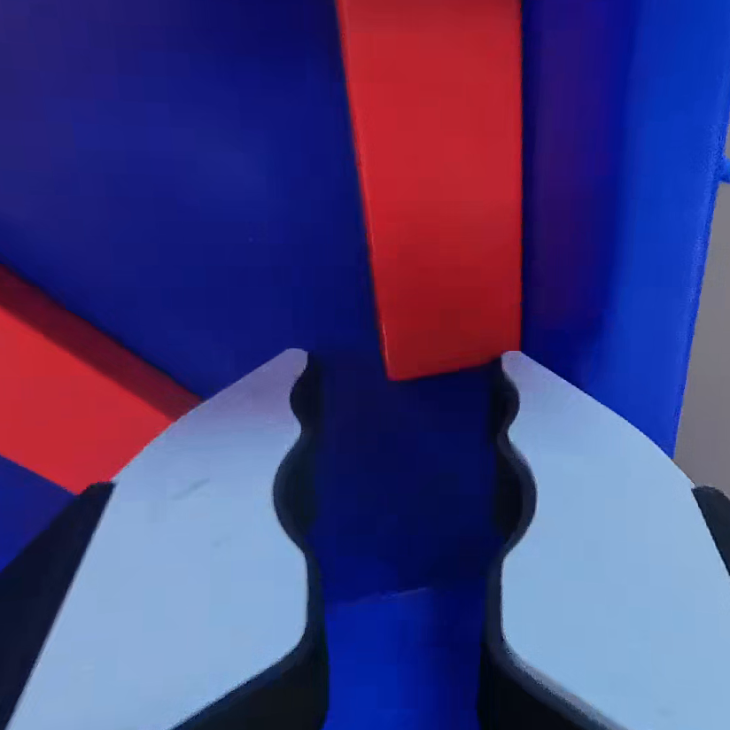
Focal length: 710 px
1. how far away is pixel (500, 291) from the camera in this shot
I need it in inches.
5.6 inches
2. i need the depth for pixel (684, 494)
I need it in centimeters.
8.9 centimeters
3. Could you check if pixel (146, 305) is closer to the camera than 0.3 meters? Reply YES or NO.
YES
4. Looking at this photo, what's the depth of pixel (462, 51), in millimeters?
118 millimeters
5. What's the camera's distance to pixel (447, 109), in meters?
0.122 meters
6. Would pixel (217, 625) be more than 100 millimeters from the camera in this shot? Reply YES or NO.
NO
